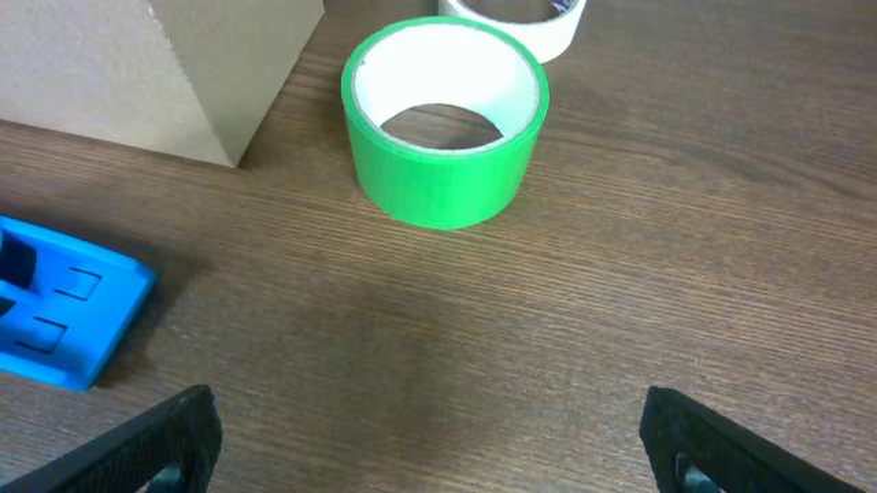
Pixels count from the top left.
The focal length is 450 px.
From the end effector's own viewpoint, up or down to point at the white tape roll at <546, 36>? Return JSON.
Answer:
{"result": "up"}
please estimate depth for the blue plastic case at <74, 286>
Answer in cm. A rough figure will do. Return JSON.
Answer:
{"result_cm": 18}
gripper pushed 37 cm where it points... still short of the white tape roll at <546, 36>? Return JSON.
Answer:
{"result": false}
In this wrist-cam shot, is the white tape roll at <546, 36> on the left or the right side of the fingers? Return JSON.
Answer:
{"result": "right"}
What is the projected distance from the fingertips to the green tape roll at <436, 60> along the approach direction? Answer in cm. A rough figure will do. Return JSON.
Answer:
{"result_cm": 17}
